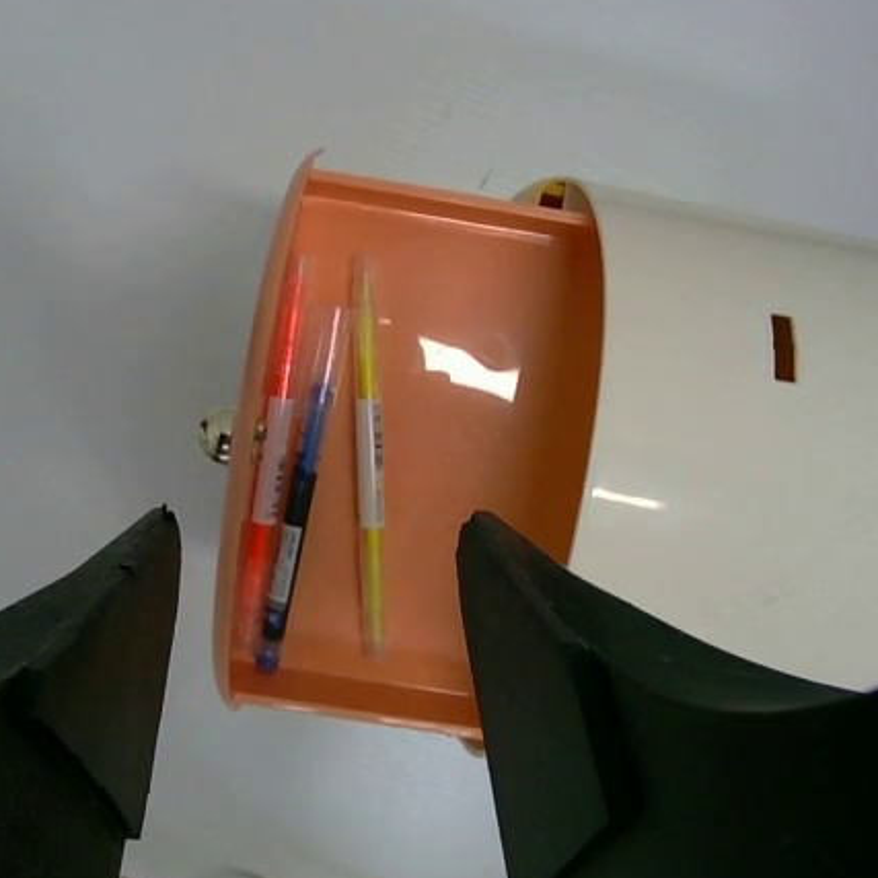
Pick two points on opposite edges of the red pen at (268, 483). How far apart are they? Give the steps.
Physical span ~ 15.0 cm
Edges: (247, 646), (298, 257)
Apparent span = sqrt((298 - 247)**2 + (646 - 257)**2) = 392 px
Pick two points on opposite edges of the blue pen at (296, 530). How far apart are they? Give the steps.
Physical span ~ 13.9 cm
Edges: (274, 668), (332, 307)
Apparent span = sqrt((332 - 274)**2 + (668 - 307)**2) = 366 px
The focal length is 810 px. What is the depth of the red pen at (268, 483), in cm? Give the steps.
Distance = focal length * physical span / apparent span = 810 * 15.0 / 392 = 31.0 cm
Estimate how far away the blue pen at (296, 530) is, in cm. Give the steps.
Distance = focal length * physical span / apparent span = 810 * 13.9 / 366 = 30.8 cm
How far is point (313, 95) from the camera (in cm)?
47.0
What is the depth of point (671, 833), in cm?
6.2
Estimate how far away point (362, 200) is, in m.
0.295
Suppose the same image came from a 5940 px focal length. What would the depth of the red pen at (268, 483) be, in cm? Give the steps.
Distance = focal length * physical span / apparent span = 5940 * 15.0 / 392 = 227.3 cm
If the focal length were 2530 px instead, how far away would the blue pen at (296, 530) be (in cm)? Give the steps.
Distance = focal length * physical span / apparent span = 2530 * 13.9 / 366 = 96.1 cm
